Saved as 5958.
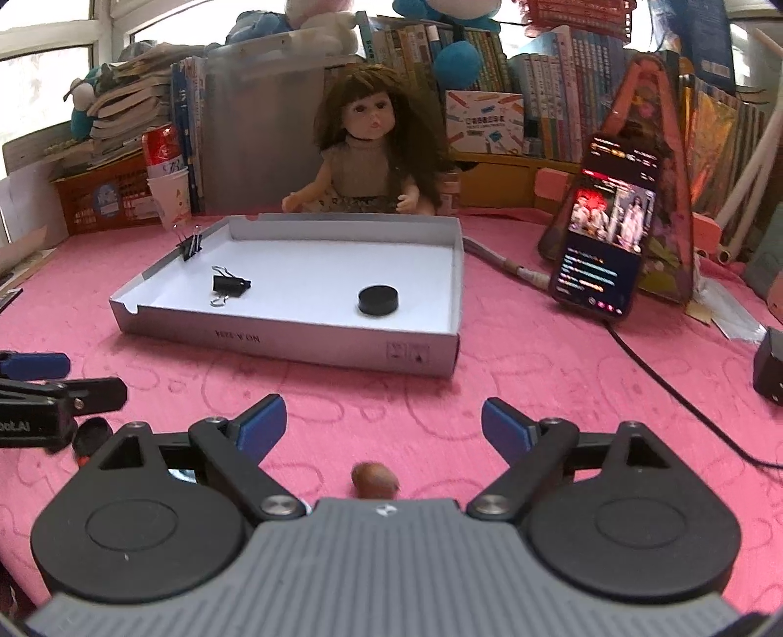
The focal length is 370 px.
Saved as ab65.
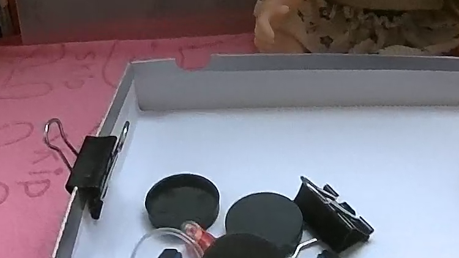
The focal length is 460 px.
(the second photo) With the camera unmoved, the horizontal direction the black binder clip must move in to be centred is left.
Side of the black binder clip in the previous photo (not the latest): left.
